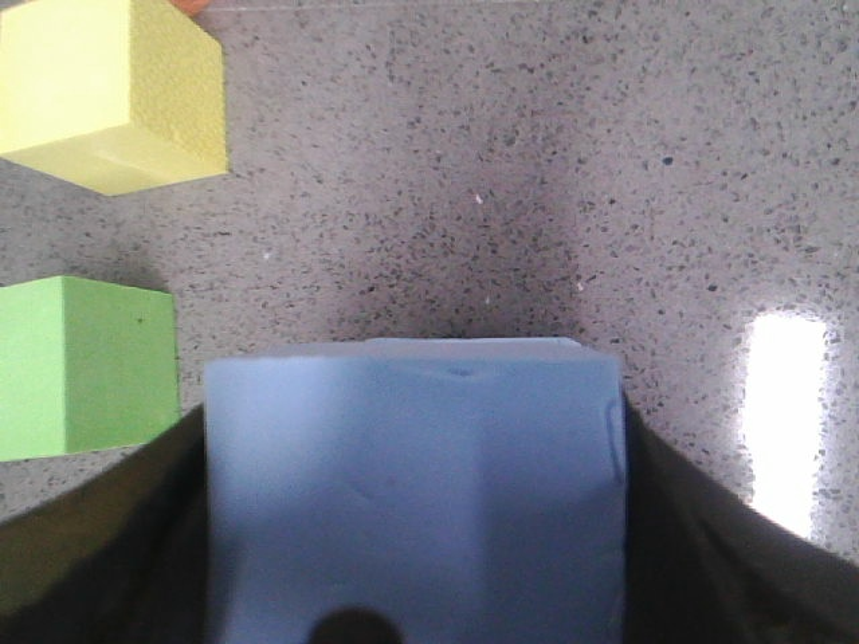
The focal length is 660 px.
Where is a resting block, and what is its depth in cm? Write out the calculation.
Pixel: (431, 483)
Edge pixels: (210, 491), (624, 491)
Size in the image = 624 - 210 = 414 px
Actual size ≈ 5.6 cm
Distance from the camera = focal length · actual size / size in the image = 660 · 5.6 / 414 = 8.9 cm
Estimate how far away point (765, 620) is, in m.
0.066
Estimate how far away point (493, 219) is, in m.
0.249
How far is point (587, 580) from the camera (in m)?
0.089
